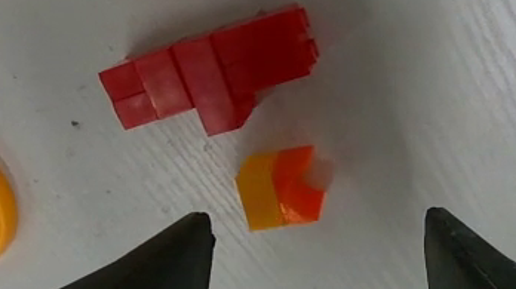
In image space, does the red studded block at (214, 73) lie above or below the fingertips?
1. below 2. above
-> 2
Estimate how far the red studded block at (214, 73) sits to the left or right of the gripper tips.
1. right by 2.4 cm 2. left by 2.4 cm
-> 2
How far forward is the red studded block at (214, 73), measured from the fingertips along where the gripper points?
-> 2.2 cm
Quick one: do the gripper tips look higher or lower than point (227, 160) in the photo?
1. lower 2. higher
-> 1
